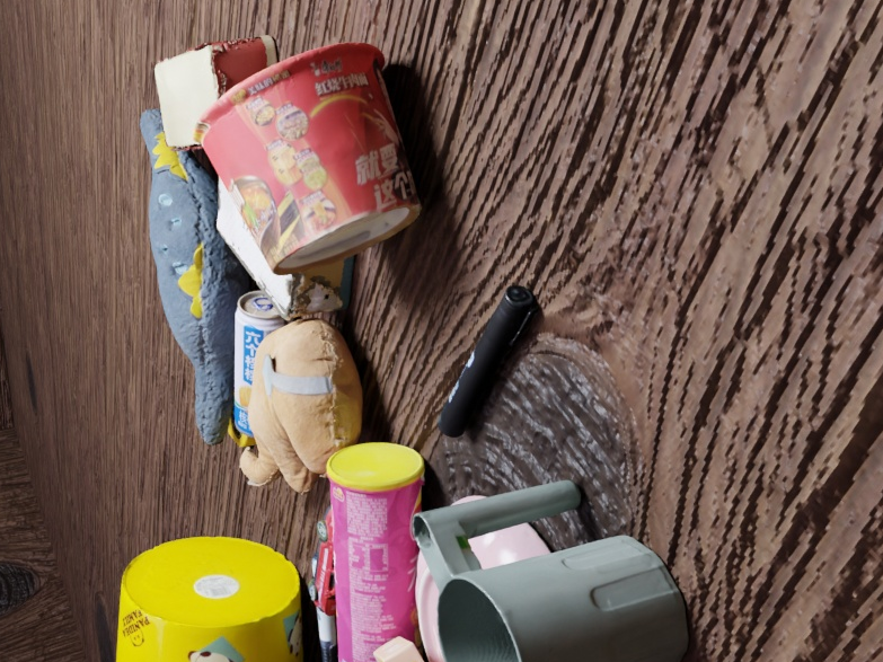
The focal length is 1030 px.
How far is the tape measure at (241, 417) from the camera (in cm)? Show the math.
Opposite edges: (237, 391), (243, 448)
Physical size parallel to the image plane ≈ 6.1 cm
Size in pixels = sqrt((243 - 237)^2 + (448 - 391)^2) = 57 px
Distance from the camera = focal length * physical size / size in pixels = 1030 * 6.1 / 57 = 110.2 cm
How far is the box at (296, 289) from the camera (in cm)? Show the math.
Opposite edges: (216, 221), (350, 300)
Physical size parallel to the image plane ≈ 12.9 cm
Size in pixels = sqrt((350 - 216)^2 + (300 - 221)^2) = 156 px
Distance from the camera = focal length * physical size / size in pixels = 1030 * 12.9 / 156 = 85.2 cm
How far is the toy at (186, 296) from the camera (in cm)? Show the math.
Opposite edges: (144, 112), (224, 434)
Physical size parallel to the image plane ≈ 33.3 cm
Size in pixels = sqrt((224 - 144)^2 + (434 - 112)^2) = 332 px
Distance from the camera = focal length * physical size / size in pixels = 1030 * 33.3 / 332 = 103.3 cm
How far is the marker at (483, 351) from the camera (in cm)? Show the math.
Opposite edges: (527, 288), (442, 434)
Physical size parallel to the image plane ≈ 10.5 cm
Size in pixels = sqrt((527 - 442)^2 + (434 - 288)^2) = 169 px
Distance from the camera = focal length * physical size / size in pixels = 1030 * 10.5 / 169 = 64.0 cm
